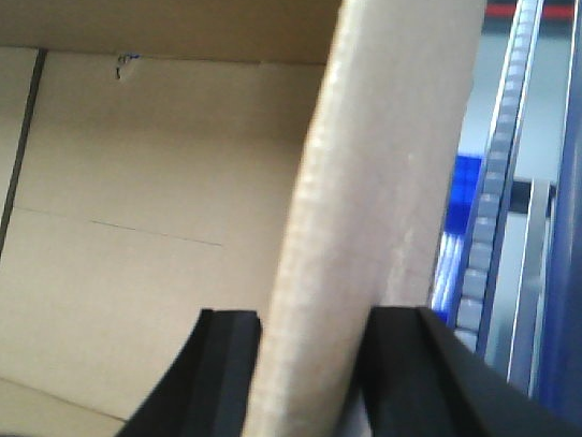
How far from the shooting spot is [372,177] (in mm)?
96

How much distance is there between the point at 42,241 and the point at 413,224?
337 millimetres

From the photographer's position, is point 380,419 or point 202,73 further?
point 202,73

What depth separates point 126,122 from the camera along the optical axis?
391mm

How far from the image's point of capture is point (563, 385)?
465 mm

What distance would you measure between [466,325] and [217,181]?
328 mm

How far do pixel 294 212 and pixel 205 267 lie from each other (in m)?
0.276

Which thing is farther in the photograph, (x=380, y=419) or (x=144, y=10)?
(x=144, y=10)

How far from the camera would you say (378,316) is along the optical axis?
0.345 ft

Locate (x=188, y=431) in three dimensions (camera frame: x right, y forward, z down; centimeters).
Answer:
(-1.4, 7.6, 3.0)

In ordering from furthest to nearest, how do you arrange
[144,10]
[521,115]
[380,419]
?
[521,115], [144,10], [380,419]

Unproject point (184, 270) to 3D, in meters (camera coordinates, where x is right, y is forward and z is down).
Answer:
(-0.071, 0.355, 0.034)

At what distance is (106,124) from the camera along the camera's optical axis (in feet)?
1.303

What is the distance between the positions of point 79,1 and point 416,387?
1.023 ft

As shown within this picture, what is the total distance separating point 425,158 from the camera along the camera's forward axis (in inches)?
5.87

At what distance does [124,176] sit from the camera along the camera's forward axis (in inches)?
15.16

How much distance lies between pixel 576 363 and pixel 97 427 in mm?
392

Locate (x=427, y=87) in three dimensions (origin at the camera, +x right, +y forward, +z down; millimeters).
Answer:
(36, 137, -34)

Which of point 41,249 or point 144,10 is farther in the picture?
point 41,249

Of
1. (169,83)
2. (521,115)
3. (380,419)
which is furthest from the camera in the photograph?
(521,115)

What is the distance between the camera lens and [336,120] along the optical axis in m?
0.083

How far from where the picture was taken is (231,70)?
367mm

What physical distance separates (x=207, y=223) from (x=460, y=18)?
0.228 meters
